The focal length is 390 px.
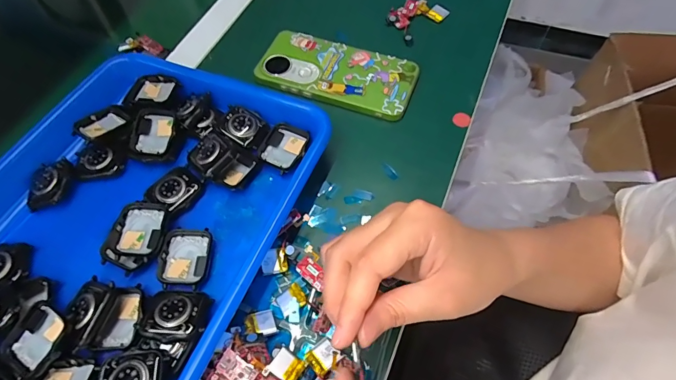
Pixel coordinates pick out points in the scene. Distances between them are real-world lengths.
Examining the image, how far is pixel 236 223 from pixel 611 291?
0.303 metres

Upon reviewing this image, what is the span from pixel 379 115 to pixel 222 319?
0.230 meters

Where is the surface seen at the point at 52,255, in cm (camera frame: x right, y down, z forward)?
(-22.5, 5.1, 29.8)

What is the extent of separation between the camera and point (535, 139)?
0.745m

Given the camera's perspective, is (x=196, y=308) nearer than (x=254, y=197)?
Yes

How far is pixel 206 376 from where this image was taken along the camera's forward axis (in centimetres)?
24.6

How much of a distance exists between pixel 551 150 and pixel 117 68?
71.0cm

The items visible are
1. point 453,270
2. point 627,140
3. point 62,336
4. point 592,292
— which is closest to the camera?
point 453,270

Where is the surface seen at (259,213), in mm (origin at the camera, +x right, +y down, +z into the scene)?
(-65, 19, 315)

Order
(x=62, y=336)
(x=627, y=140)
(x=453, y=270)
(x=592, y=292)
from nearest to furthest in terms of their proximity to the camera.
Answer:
1. (x=453, y=270)
2. (x=62, y=336)
3. (x=592, y=292)
4. (x=627, y=140)

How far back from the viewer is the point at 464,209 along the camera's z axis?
27.94 inches

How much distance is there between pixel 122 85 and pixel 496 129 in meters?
0.640

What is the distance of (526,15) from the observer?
3.590 feet

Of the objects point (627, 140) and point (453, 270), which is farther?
point (627, 140)

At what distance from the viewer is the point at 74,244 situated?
0.305 m

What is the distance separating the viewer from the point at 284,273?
0.300 metres

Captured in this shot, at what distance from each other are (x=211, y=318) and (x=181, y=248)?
0.062 meters

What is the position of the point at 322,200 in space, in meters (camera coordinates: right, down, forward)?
(-0.014, 0.010, 0.337)

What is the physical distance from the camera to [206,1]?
3.015 feet

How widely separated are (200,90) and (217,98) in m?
0.020

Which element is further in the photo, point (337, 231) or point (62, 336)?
point (337, 231)

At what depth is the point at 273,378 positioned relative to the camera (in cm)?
25.1

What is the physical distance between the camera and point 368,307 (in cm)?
19.5
